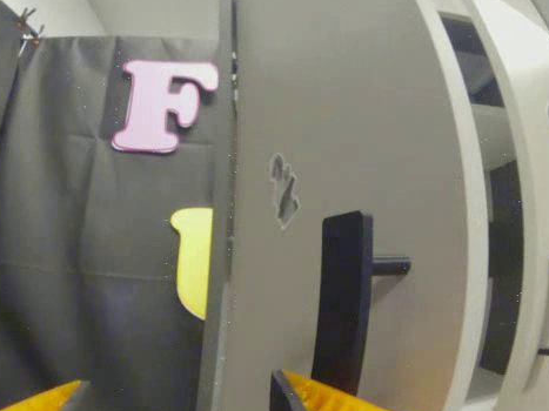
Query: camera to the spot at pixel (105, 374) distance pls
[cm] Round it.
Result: About 78cm
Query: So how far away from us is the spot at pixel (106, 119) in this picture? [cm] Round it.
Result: About 97cm
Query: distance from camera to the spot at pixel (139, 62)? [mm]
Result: About 1039mm
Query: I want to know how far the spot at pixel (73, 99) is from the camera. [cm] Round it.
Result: About 96cm
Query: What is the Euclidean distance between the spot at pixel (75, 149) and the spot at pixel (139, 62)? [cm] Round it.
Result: About 38cm
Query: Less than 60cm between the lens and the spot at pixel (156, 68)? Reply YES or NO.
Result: NO
